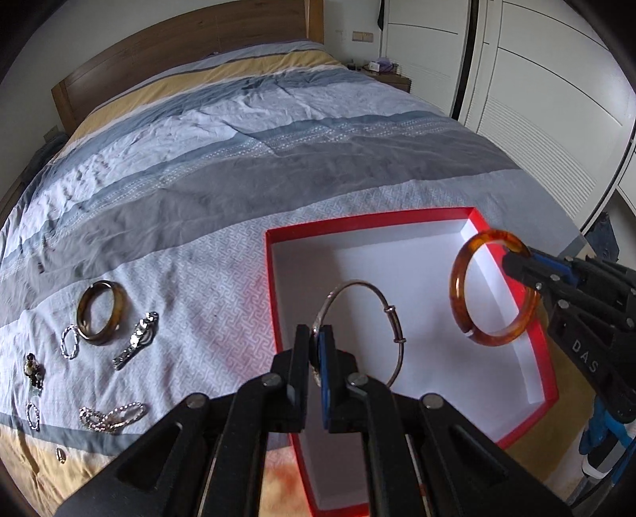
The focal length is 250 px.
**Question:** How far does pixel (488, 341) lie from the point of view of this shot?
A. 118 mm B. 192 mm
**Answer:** A

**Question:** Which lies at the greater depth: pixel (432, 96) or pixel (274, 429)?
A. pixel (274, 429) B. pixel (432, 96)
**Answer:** B

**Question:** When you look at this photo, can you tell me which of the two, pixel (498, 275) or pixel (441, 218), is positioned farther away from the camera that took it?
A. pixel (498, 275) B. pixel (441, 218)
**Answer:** B

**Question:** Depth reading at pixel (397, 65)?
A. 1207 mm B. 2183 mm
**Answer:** A

